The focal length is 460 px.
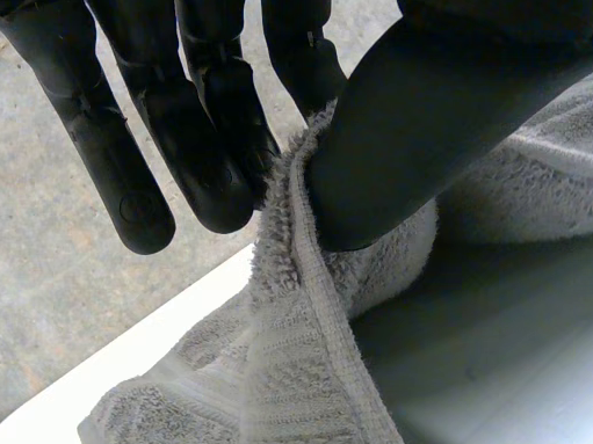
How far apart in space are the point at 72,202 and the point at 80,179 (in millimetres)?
34

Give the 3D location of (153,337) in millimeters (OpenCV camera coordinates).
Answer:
(-171, 139, 533)

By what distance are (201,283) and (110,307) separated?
13.4cm

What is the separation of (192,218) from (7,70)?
308mm

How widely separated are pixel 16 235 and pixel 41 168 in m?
0.096

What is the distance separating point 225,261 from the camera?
0.688 m

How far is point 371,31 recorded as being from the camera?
0.757m

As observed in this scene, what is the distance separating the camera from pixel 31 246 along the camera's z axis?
0.600m

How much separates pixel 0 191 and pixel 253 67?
1.296ft

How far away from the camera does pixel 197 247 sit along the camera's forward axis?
67.7 cm

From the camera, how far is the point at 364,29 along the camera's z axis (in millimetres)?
753

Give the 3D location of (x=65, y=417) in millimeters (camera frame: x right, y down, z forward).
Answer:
(-238, 202, 450)

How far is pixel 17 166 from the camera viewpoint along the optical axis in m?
0.591

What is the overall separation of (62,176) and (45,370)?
0.892 feet

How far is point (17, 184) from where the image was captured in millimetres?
592

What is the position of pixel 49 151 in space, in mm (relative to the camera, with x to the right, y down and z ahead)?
(-334, -96, 603)

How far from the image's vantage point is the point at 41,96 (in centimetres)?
59.7

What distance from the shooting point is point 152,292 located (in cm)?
65.7
